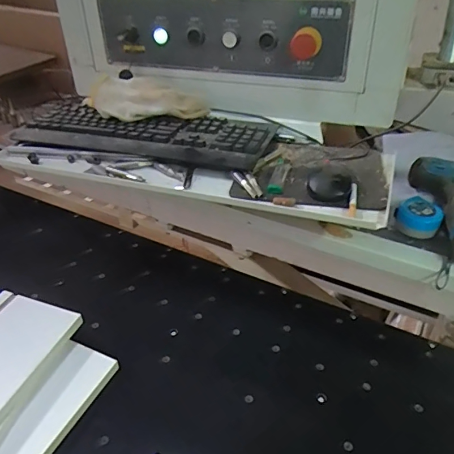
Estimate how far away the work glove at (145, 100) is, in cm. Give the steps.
Endpoints: (82, 101), (209, 109)
True size ≈ 22.7 cm
Size in pixels = sqrt((209 - 82)^2 + (109 - 101)^2) = 127 px
Focal length ≈ 430 px
Distance = focal length * true size / size in pixels = 430 * 22.7 / 127 = 76.9 cm
